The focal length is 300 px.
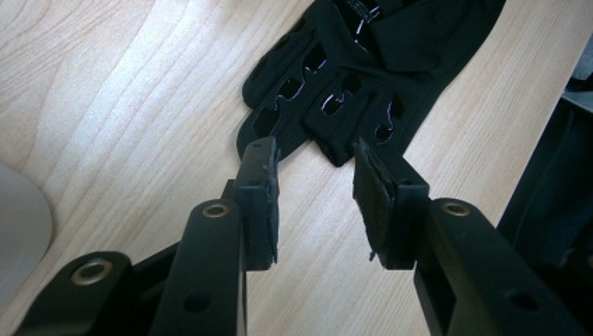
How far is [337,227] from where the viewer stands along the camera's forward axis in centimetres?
17.3

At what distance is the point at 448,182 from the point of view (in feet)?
0.638

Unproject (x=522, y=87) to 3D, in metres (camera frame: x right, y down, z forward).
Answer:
(0.165, -0.059, 0.220)

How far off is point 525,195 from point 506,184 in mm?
48

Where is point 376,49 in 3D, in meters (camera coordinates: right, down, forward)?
(0.048, -0.071, 0.181)

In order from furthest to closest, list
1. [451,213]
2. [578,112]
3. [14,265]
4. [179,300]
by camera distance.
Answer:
[578,112] > [14,265] > [451,213] > [179,300]

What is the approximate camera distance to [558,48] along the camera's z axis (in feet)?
0.767

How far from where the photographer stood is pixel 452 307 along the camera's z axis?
6.7 centimetres

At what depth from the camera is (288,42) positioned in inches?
6.78

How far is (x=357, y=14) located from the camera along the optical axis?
18.1cm

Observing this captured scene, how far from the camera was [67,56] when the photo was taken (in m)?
0.155

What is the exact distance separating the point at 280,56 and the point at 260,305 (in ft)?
0.443

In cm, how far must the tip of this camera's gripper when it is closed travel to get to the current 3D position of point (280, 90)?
6.9

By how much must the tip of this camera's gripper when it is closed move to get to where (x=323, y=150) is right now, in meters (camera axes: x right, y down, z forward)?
(0.011, -0.005, 0.064)

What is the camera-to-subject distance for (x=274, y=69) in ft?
0.550

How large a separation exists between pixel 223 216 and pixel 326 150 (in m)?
0.106

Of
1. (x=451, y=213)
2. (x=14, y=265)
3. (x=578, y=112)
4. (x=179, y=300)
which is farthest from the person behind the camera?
(x=578, y=112)

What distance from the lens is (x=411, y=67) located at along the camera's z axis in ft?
0.613

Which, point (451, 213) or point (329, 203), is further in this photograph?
point (329, 203)

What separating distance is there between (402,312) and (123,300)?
161 mm

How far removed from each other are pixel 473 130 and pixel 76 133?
236 mm

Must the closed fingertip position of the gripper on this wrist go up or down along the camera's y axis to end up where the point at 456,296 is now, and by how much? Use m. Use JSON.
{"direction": "down", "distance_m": 0.030}

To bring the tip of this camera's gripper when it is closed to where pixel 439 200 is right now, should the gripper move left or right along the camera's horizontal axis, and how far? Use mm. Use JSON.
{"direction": "right", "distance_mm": 32}

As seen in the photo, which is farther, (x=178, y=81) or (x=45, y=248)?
(x=178, y=81)

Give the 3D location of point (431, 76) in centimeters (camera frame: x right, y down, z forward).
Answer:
(8.5, -5.8, 19.2)

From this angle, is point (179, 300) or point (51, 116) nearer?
point (179, 300)

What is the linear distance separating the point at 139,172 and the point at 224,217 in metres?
0.104
